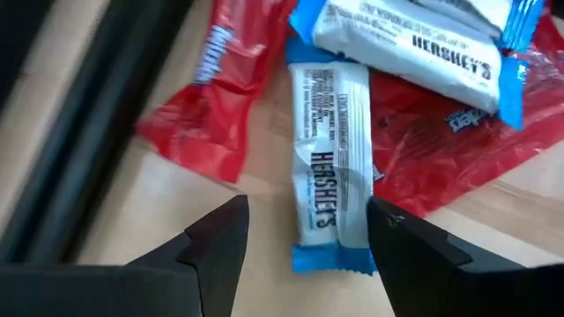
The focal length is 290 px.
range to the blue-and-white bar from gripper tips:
2 cm
